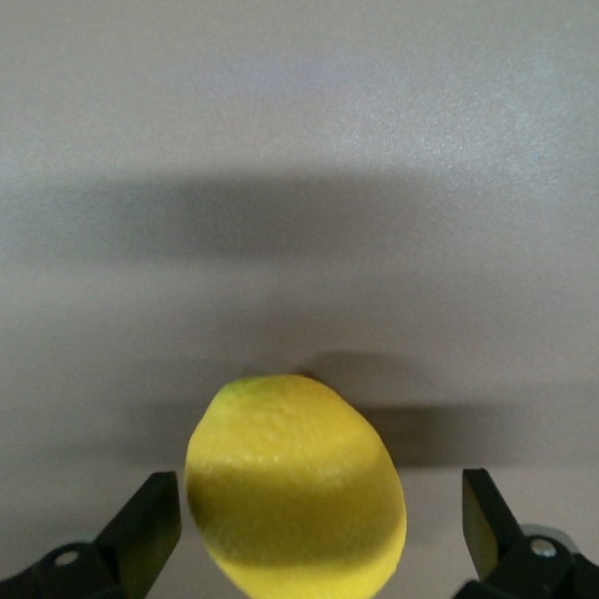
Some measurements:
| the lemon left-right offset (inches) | left: 0.2 |
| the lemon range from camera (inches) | 5.3 |
